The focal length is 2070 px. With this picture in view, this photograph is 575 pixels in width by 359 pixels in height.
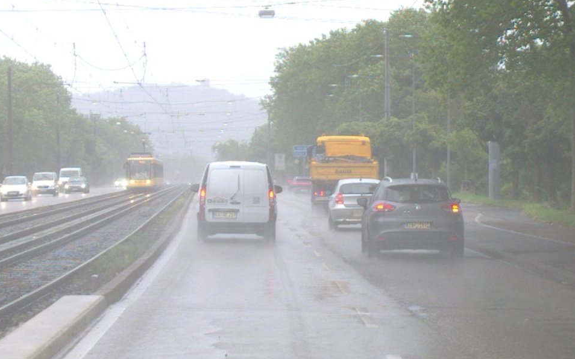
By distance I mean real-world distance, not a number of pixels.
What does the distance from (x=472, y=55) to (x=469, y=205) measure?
698 inches

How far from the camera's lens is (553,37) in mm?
56311

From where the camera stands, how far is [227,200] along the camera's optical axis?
44427 mm

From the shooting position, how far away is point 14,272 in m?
33.2

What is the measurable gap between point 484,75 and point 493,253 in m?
12.9

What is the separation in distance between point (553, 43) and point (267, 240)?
17.3m

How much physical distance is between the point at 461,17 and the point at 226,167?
11.0 meters

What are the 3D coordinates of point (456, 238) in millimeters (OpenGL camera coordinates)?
(2932, -1024, -35776)

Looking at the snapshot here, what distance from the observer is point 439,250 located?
1428 inches

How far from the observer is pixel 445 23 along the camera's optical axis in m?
56.2

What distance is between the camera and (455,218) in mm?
35874

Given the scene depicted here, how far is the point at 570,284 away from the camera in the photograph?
2848cm

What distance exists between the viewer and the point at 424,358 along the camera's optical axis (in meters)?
17.0

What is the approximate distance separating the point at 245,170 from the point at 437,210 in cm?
931

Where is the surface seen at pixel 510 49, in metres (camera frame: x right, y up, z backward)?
(5.78, 3.35, -53.49)

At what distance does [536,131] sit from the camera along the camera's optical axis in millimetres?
77606

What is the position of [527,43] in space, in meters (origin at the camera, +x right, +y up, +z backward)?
(6.43, 3.63, -55.38)

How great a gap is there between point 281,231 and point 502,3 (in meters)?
10.9
